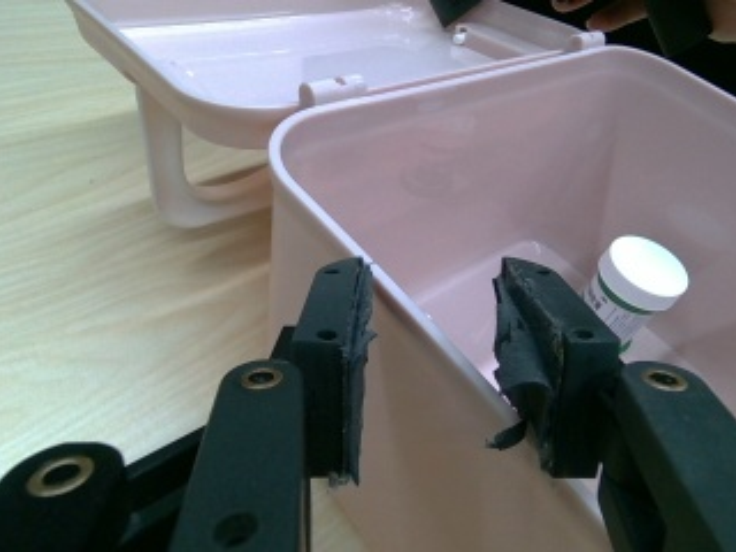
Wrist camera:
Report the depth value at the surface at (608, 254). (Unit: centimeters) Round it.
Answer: Approximately 24 cm
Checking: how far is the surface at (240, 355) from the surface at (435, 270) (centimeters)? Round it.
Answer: Approximately 11 cm
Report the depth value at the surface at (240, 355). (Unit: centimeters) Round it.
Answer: Approximately 23 cm
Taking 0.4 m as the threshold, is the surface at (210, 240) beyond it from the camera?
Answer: No
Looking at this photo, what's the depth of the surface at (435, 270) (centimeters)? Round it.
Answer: Approximately 26 cm
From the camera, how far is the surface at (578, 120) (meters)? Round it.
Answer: Approximately 0.25 m
